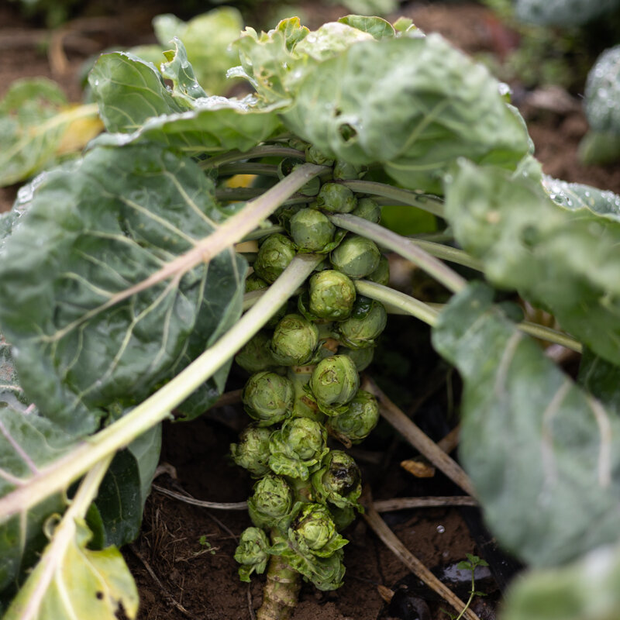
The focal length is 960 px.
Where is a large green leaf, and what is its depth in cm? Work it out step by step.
Pixel: (406, 109)
Edge pixels: (294, 95), (525, 130)
Size in pixels = √((525 − 294)² + (130 − 95)²) = 234 px
Actual size ≈ 13.1 cm
Distance from the camera = focal length × actual size / size in pixels = 960 × 13.1 / 234 = 53.7 cm
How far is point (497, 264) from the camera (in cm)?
50.6
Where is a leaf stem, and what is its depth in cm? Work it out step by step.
Pixel: (401, 249)
Edge pixels: (334, 213), (466, 284)
Size in pixels = √((466 − 334)² + (284 − 213)²) = 150 px
Actual size ≈ 9.3 cm
Distance from the camera = focal length × actual size / size in pixels = 960 × 9.3 / 150 = 59.5 cm
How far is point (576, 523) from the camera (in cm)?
47.5
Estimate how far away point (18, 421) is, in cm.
56.7
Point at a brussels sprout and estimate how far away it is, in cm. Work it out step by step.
Pixel: (297, 448)
Edge pixels: (277, 473), (317, 421)
Size in pixels = √((317 − 277)² + (473 − 421)²) = 66 px
Actual size ≈ 4.2 cm
Distance from the camera = focal length × actual size / size in pixels = 960 × 4.2 / 66 = 61.1 cm
